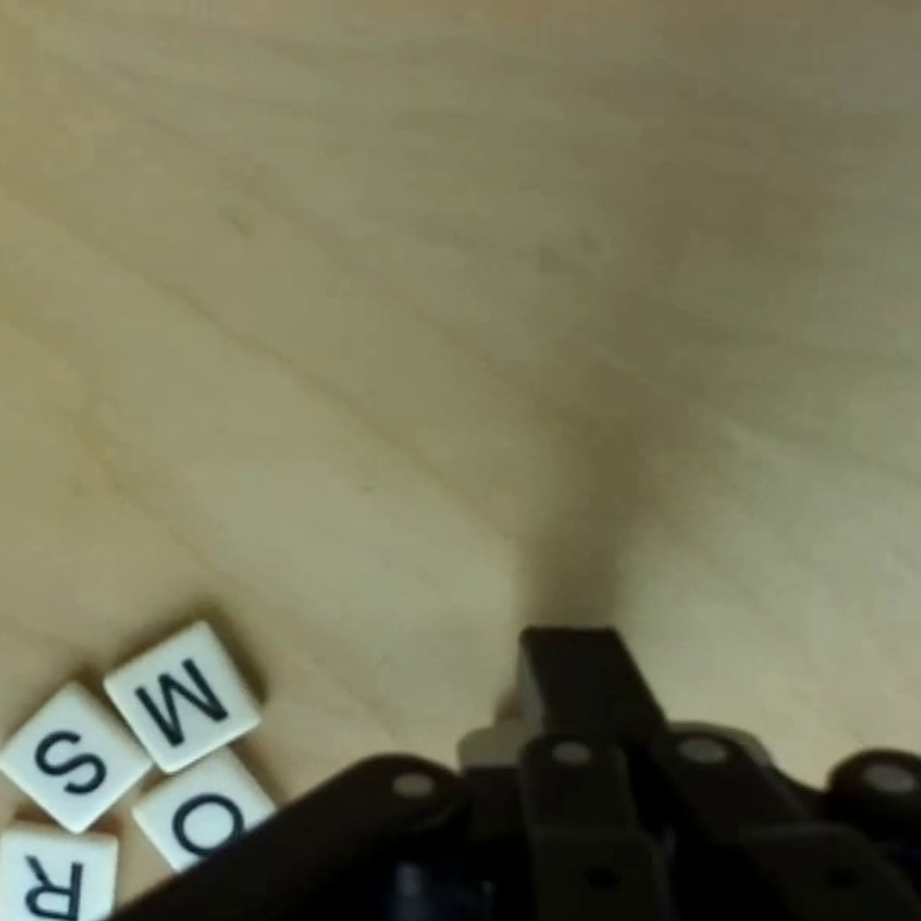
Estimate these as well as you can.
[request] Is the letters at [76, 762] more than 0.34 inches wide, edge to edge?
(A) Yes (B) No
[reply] A
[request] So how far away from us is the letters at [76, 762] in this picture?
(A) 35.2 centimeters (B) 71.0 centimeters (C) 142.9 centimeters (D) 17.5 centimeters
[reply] D
